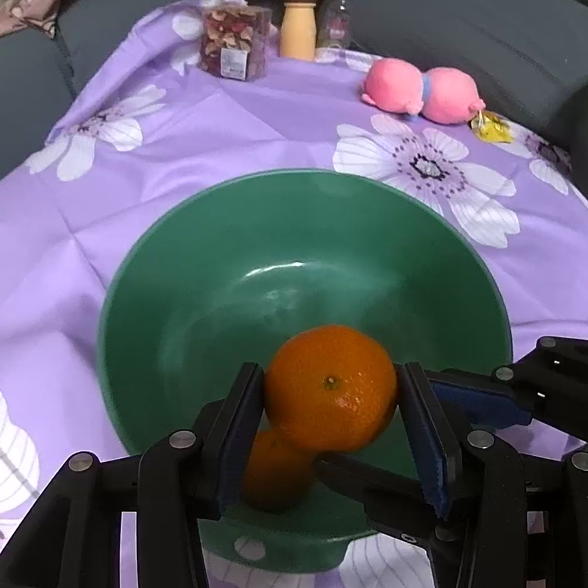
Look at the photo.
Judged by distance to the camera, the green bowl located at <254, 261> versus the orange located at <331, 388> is farther.
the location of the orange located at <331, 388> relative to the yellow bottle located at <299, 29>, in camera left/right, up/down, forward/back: 2 in right, 19 in down and 17 in back
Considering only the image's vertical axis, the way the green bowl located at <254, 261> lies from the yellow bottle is down.
